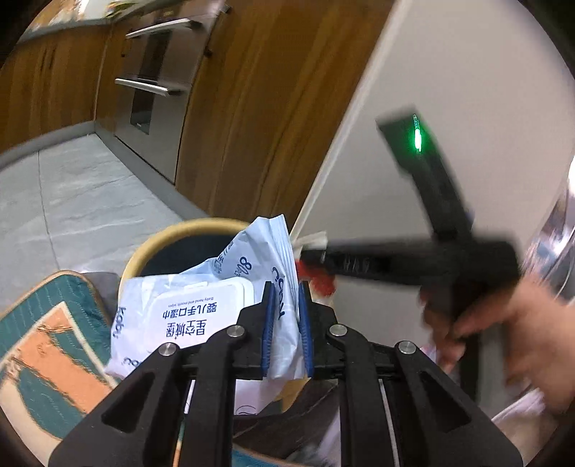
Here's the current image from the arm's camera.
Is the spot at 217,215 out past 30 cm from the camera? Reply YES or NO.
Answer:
YES
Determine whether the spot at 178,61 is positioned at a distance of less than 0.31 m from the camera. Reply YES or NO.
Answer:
NO
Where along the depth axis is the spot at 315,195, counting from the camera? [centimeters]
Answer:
I'd say 29.3 cm.
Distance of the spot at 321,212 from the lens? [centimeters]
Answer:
29.6 cm, roughly.
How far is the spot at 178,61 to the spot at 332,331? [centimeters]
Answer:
roughly 70.7 cm
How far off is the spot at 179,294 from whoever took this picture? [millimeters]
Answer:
Around 137 mm.
